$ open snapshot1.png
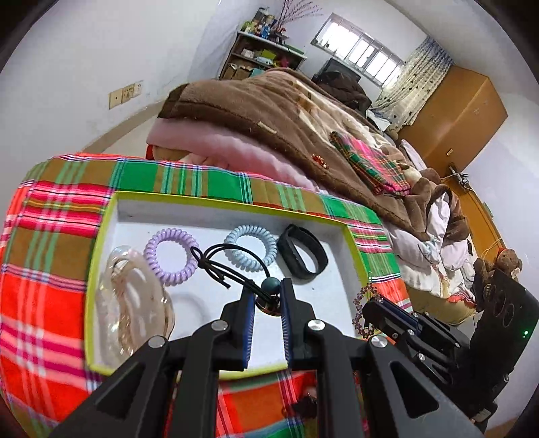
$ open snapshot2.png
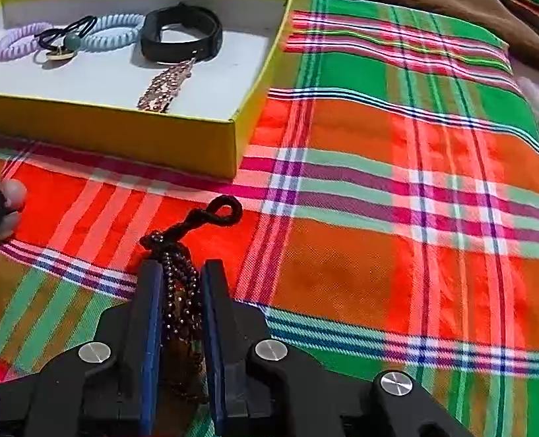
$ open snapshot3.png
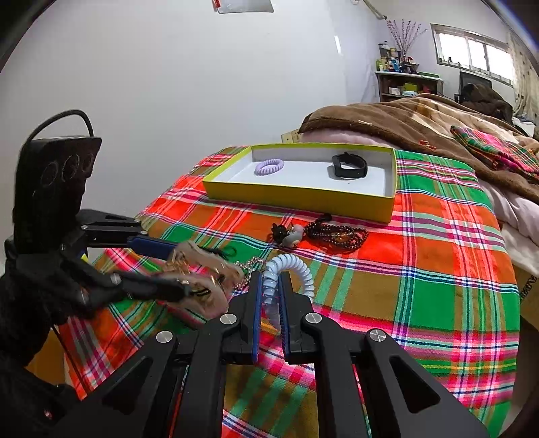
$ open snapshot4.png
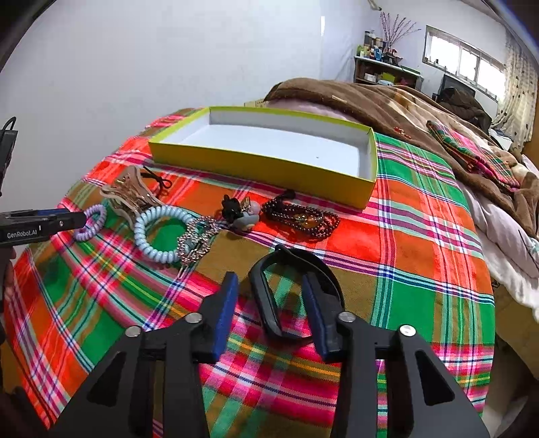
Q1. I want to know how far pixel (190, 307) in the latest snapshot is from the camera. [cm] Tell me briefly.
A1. About 12.3 cm.

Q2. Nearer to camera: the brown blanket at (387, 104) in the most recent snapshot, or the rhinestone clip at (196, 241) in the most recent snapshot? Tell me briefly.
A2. The rhinestone clip is in front.

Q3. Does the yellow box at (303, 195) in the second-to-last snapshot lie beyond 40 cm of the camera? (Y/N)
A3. N.

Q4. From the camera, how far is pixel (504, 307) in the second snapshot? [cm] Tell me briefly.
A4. It's 14.4 cm away.

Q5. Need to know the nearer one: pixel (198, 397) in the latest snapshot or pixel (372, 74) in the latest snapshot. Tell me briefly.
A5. Pixel (198, 397) in the latest snapshot sits closer.

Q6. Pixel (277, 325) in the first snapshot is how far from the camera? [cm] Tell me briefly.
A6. 18.4 cm, roughly.

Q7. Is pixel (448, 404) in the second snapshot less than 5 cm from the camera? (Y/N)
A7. N.

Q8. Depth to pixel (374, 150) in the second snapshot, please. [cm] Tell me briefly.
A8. It's about 19.7 cm away.

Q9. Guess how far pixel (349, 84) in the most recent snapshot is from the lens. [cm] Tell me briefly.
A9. About 52.6 cm.

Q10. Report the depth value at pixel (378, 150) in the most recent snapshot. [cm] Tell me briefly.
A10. About 26.7 cm from the camera.

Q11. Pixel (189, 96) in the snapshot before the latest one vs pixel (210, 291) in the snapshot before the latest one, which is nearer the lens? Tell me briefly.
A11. Pixel (210, 291) in the snapshot before the latest one sits closer.

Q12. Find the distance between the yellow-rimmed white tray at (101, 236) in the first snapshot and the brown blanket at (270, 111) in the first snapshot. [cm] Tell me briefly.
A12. Around 42.6 cm, point to point.

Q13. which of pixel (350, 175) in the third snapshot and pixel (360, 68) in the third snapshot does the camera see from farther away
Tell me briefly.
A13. I'd go with pixel (360, 68) in the third snapshot.

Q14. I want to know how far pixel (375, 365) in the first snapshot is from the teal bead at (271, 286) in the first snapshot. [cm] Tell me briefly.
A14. Looks like 8.0 cm.

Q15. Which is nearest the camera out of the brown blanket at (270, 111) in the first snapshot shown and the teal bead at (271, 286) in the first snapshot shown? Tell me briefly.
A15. Going with the teal bead.

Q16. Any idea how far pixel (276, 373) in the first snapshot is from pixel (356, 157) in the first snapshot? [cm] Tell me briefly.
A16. Looks like 66.4 cm.

